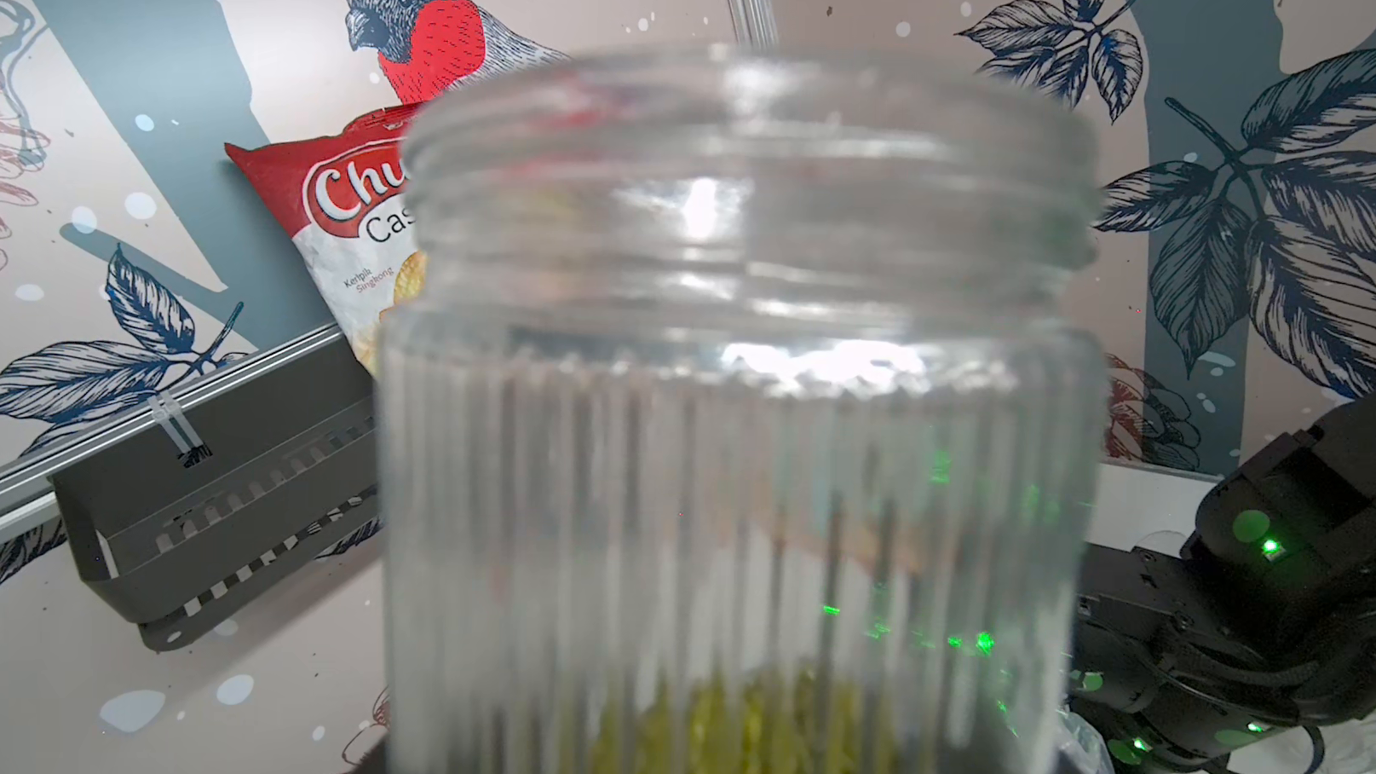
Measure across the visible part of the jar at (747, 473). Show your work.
Physical size ≈ 8.6 cm
Edge pixels: (380, 477), (1094, 470)
Size in pixels = √((1094 − 380)² + (477 − 470)²) = 714 px
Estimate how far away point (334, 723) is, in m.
0.525
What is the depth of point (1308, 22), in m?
0.473
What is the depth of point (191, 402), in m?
0.395
